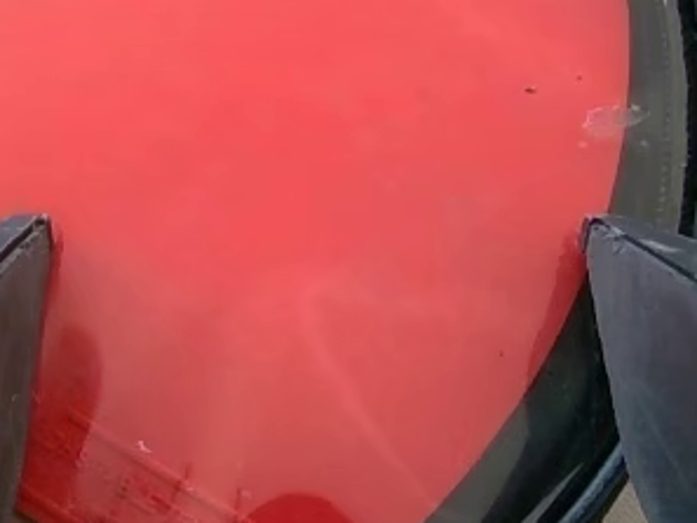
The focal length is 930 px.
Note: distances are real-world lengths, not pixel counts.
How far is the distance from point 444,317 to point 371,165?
0.083 feet

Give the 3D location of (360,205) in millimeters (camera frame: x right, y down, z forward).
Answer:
(2, -8, 139)

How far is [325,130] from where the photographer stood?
0.464ft

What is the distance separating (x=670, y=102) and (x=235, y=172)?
0.07m

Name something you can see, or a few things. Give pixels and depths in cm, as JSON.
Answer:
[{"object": "ping-pong paddle", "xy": [207, 80], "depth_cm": 14.0}]

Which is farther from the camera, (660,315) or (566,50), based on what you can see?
(566,50)

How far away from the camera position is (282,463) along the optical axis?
12.4cm

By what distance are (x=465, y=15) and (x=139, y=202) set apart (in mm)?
62

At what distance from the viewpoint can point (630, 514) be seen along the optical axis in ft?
0.42

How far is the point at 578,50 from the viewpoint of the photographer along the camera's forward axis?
0.504 ft

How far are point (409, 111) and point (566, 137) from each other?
2.5 centimetres

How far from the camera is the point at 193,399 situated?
0.12 m

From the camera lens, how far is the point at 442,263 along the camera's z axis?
138 mm

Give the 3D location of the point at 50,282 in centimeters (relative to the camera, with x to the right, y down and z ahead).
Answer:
(-4.2, 0.3, 12.7)

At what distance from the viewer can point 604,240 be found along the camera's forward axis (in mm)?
124

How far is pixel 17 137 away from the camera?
134mm
